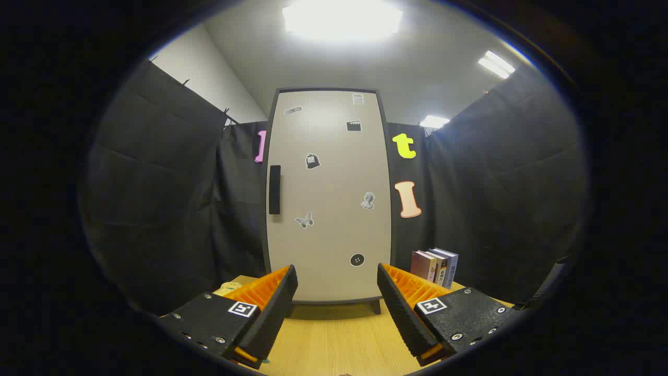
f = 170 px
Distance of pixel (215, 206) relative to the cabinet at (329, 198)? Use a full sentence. The real-world distance between the cabinet at (329, 198) and pixel (215, 206) is approximately 113.2 centimetres.
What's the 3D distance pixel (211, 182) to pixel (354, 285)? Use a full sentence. In the real scene, pixel (211, 182) and pixel (354, 285) are separated by 132.5 centimetres, point to point.
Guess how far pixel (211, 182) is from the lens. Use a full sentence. The distance from the camera to pixel (211, 182) is 109.7 centimetres.
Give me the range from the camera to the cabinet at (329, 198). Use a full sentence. The estimated depth of the cabinet at (329, 198) from the camera is 44.5 centimetres.
